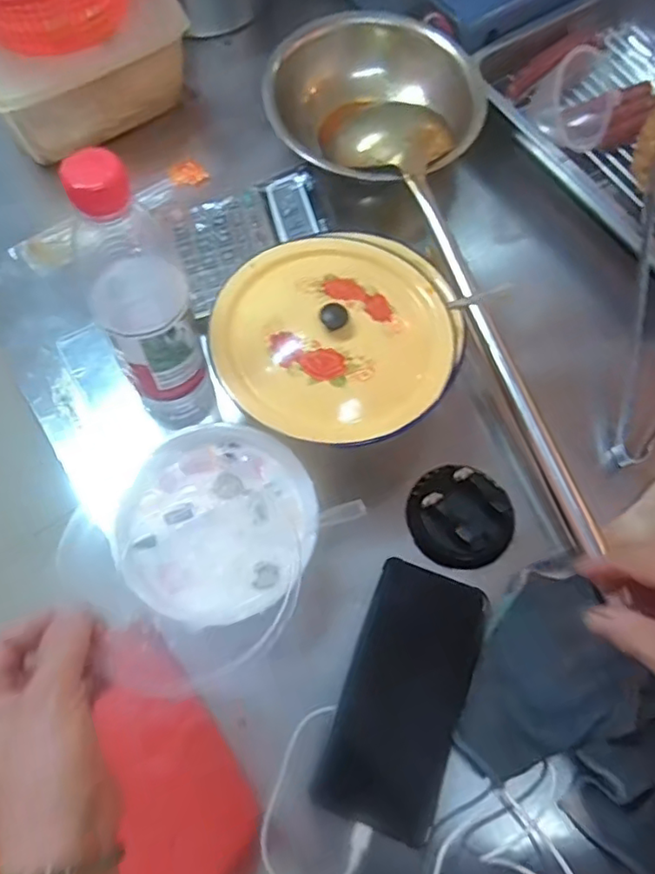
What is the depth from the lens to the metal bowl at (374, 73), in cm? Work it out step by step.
Edge pixels: (261, 93), (486, 93)
Actual span across the line of sight: about 21.7 cm
Apparent span = 486 - 261 = 225 px
Focal length: about 600 px
Depth = focal length * actual span / apparent span = 600 * 21.7 / 225 = 57.9 cm
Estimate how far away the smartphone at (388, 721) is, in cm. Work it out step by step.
Edge pixels: (446, 576), (366, 826)
Actual span across the line of sight: about 17.9 cm
Apparent span = sqrt((446 - 366)^2 + (826 - 576)^2) = 262 px
Depth = focal length * actual span / apparent span = 600 * 17.9 / 262 = 41.0 cm
